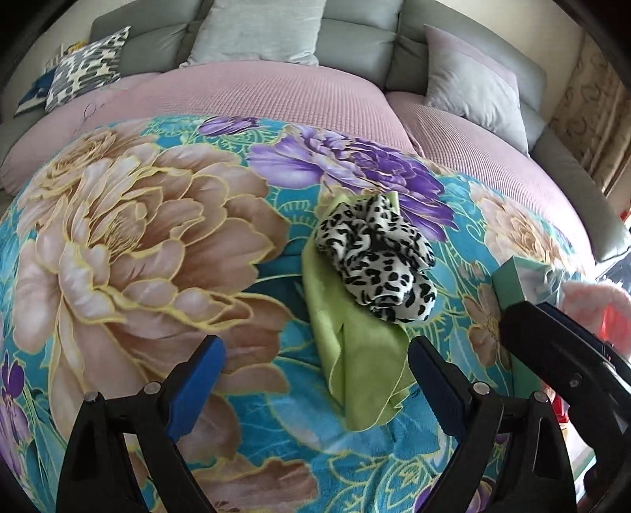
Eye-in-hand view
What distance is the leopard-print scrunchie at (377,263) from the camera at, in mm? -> 122 millimeters
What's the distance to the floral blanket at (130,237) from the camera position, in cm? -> 13 centimeters
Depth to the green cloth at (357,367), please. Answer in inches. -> 4 inches
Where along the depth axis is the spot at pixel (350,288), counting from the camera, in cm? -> 13 centimeters
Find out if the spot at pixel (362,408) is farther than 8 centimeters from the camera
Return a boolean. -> true
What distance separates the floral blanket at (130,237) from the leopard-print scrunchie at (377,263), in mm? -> 164 millimeters
